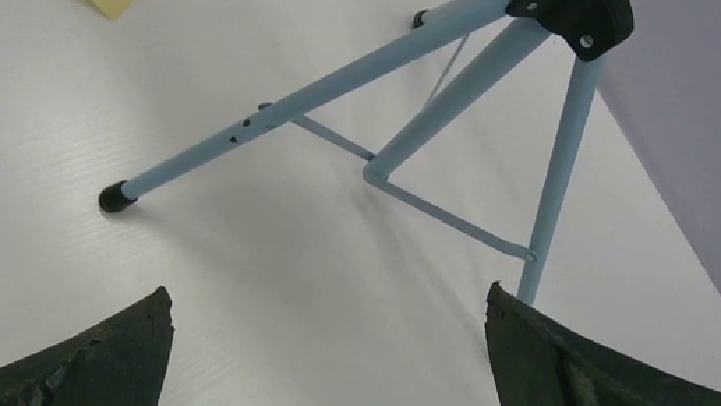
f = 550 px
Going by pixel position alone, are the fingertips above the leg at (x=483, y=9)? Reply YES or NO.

NO

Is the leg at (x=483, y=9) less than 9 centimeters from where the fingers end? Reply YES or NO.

NO

